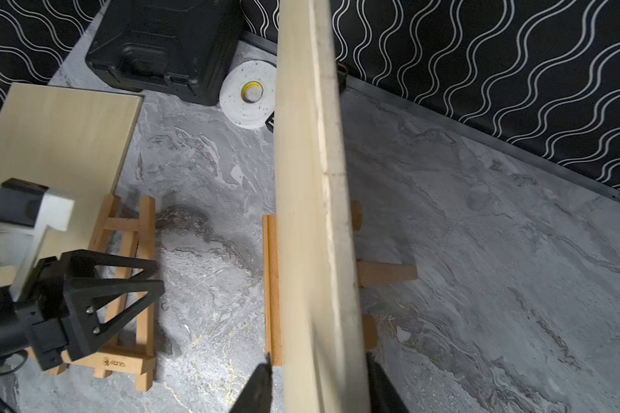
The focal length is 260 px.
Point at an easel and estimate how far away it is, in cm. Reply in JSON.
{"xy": [116, 358], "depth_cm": 36.2}
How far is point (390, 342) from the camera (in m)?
0.38
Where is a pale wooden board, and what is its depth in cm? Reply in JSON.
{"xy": [61, 133], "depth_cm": 49.5}
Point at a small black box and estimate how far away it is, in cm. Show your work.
Location: (163, 44)
Edge pixels: (98, 28), (233, 54)
Span in pixels = √((233 - 98)² + (54 - 28)²) = 137 px
Real span ≈ 22.9 cm
Depth = focal length · real span / span in pixels = 260 · 22.9 / 137 = 43.5 cm
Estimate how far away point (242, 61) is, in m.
0.49
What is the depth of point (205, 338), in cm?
40.3
